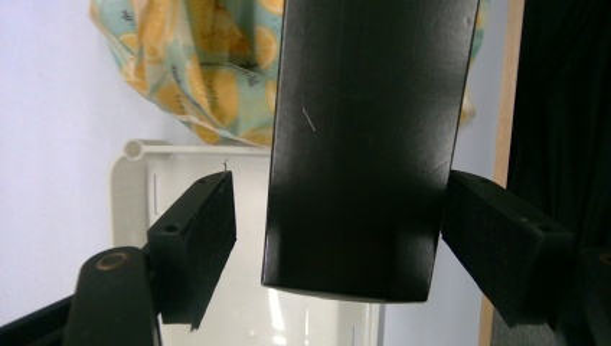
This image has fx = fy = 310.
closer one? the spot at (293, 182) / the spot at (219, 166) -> The spot at (293, 182)
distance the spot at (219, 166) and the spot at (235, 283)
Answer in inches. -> 4.0 inches
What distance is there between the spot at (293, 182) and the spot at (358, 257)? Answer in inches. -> 1.0 inches
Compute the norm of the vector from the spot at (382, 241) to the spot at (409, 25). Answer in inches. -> 2.1 inches
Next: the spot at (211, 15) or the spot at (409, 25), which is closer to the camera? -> The spot at (409, 25)
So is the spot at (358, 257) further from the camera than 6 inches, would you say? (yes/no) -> No
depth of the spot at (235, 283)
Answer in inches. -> 10.5 inches
